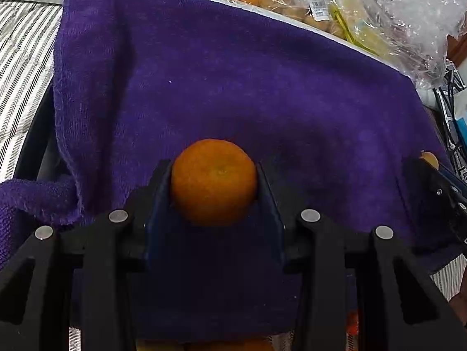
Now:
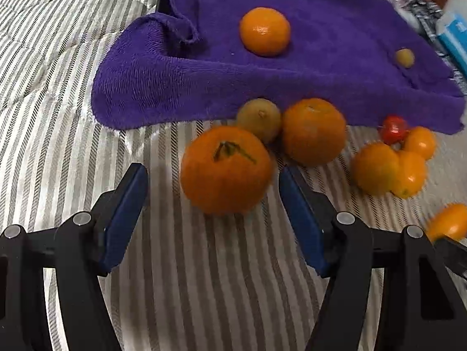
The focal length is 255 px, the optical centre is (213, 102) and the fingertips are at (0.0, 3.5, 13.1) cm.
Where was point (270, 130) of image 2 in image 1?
out of view
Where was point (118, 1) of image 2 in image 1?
[27, 66]
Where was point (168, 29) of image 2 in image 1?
[27, 214]
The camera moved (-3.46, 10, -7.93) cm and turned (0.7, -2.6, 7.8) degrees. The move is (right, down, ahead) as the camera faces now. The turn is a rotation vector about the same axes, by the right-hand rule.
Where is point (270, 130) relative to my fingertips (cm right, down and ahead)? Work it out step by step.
In image 1: out of view, so can't triangulate
Depth ≈ 13.7 cm
Right of the camera = (x - centre x) * depth / focal length = (270 - 213) * 13.7 / 255 = 3.1 cm
Down from the camera = (y - centre y) * depth / focal length = (130 - 102) * 13.7 / 255 = 1.5 cm
Offset = (right, down, depth) - fingertips = (3.1, 1.5, 13.7) - (0.0, 3.5, 13.1) = (3.1, -2.0, 0.6) cm
Would closing now pinch that exact spot? maybe
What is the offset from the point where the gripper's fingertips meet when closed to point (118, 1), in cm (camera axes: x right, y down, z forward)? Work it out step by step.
In image 1: (27, 66)
Lens distortion: too large to triangulate
Depth ≈ 23.2 cm
Right of the camera ≈ -9.6 cm
Down from the camera ≈ -10.3 cm
Offset = (right, down, depth) - fingertips = (-9.6, -10.3, 23.2) - (0.0, 3.5, 13.1) = (-9.6, -13.8, 10.1) cm
Would closing now pinch that exact spot? no
